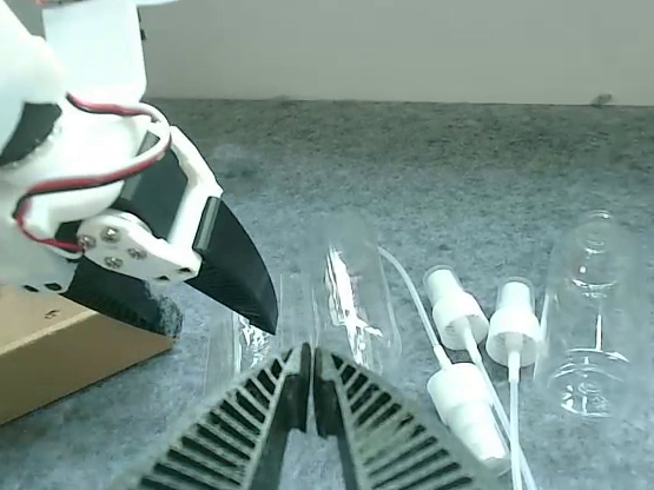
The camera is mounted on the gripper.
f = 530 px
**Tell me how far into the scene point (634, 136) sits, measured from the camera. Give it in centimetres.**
35.7 centimetres

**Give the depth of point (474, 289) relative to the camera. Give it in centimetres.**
27.5 centimetres

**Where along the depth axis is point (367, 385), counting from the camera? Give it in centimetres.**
10.9 centimetres

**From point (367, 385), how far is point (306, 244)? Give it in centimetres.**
22.1 centimetres

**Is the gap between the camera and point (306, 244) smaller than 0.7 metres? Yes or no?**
Yes

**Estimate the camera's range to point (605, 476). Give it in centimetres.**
19.1 centimetres

